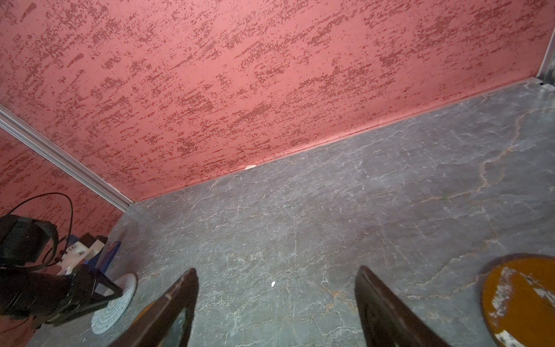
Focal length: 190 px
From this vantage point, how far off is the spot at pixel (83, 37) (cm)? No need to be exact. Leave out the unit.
39

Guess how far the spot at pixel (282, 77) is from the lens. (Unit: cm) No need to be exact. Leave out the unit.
40

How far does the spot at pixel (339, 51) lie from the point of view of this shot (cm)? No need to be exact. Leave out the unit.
36

